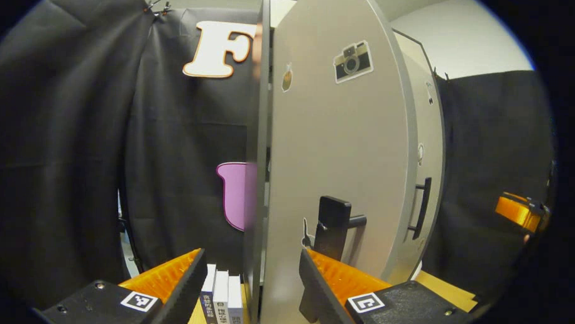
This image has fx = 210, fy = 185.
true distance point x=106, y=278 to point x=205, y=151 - 0.581 m
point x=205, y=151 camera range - 0.627 m
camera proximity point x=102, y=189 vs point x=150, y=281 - point x=150, y=281
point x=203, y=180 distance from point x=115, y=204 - 0.316 m
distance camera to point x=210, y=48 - 0.572 m
